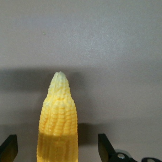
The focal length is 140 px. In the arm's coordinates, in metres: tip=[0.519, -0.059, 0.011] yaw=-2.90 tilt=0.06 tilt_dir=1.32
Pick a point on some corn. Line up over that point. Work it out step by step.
Corn: at (58, 117)
Spot straight below the gripper: (58, 135)
Gap right in the image: about 0.003 m
Gap up in the image: about 0.033 m
Image right, in the arm's axes = (cos(yaw), sin(yaw)) = (cos(-2.90), sin(-2.90)) = (-0.971, -0.239)
Image up, in the arm's axes = (-sin(yaw), cos(yaw)) = (0.239, -0.971)
Move = gap right * image right + gap up * image up = 0.003 * (-0.971, -0.239) + 0.033 * (0.239, -0.971) = (0.005, -0.033) m
Goal = tip + move = (0.519, -0.059) + (0.005, -0.033) = (0.524, -0.092) m
Distance to move = sqrt(0.005^2 + (-0.033)^2) = 0.033 m
Lined up before moving (within 0.02 m)? 0.033 >= 0.02, so no
